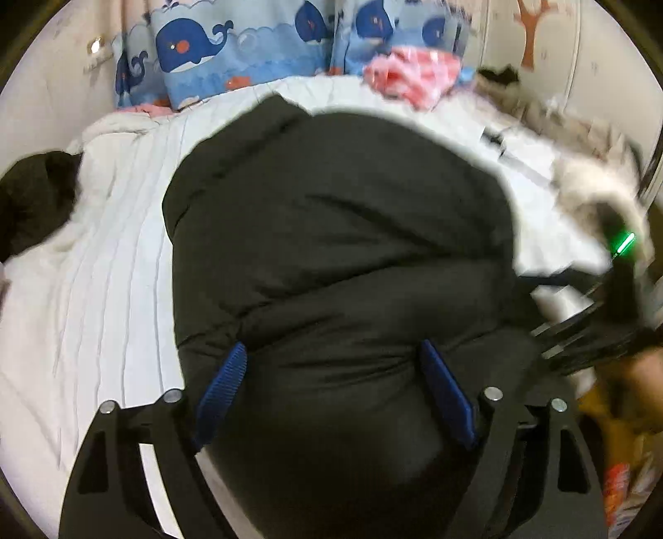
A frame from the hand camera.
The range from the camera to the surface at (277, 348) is 110mm.
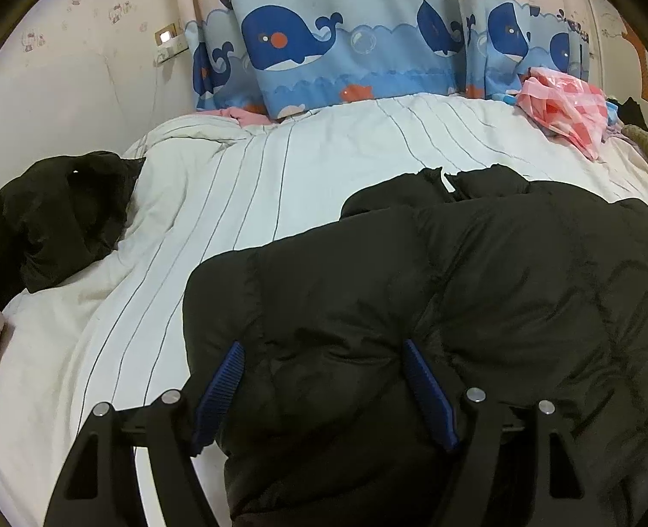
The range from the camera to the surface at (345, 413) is 100mm.
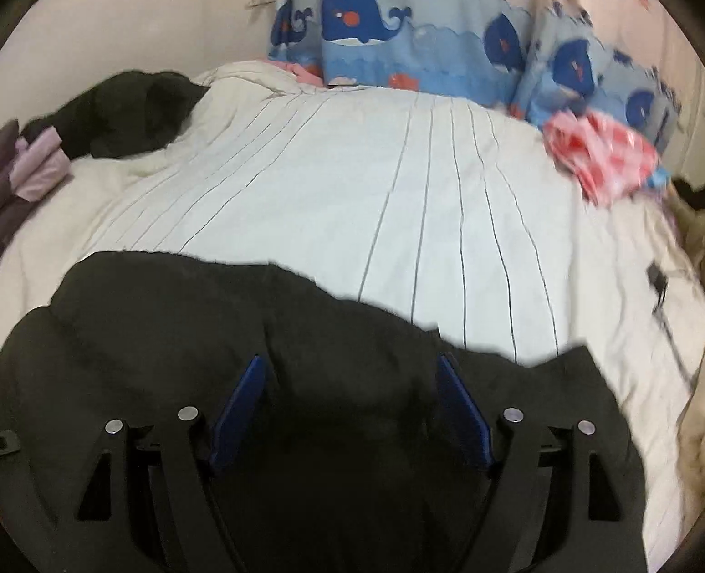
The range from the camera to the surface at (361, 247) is 340mm.
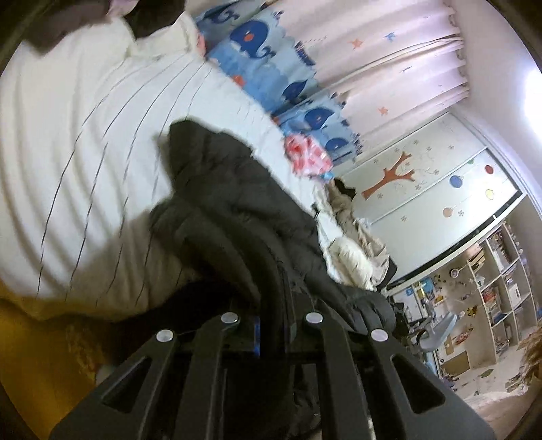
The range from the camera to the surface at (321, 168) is 1361mm.
